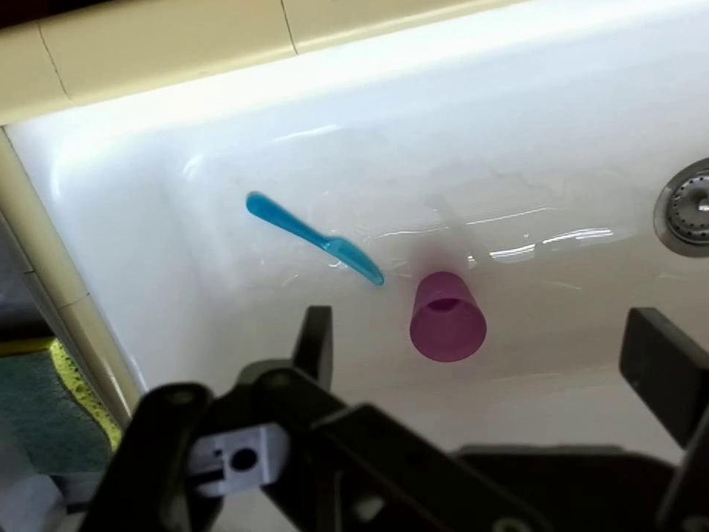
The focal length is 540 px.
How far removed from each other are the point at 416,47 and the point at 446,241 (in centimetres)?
20.0

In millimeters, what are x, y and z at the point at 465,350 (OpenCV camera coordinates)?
(111, 85, 539)

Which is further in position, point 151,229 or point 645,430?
point 645,430

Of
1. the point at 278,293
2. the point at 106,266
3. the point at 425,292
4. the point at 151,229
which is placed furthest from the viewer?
the point at 278,293

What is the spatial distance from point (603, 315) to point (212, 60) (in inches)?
19.68

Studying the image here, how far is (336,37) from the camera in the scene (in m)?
0.329

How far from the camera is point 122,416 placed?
0.499m

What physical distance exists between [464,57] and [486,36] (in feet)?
0.085

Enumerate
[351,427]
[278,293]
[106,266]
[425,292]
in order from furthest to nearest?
[278,293] → [425,292] → [106,266] → [351,427]

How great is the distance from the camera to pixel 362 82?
52.0 cm

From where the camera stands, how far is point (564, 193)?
55.9 cm

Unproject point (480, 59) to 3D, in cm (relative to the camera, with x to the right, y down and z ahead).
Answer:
(11.8, -19.3, 50.4)

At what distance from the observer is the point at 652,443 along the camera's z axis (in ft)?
2.010

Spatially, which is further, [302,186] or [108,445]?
[302,186]

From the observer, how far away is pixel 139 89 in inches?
13.98

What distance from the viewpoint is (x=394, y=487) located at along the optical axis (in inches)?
3.10

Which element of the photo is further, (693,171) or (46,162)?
(693,171)

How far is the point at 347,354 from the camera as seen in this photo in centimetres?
65.4

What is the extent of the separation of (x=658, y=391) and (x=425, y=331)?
0.415 meters

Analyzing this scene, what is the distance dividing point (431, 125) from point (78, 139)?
1.034 feet

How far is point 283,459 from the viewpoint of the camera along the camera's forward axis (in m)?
0.118

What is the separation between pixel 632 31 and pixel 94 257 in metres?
0.513

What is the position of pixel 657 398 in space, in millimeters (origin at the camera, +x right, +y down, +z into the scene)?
(79, 35, 139)
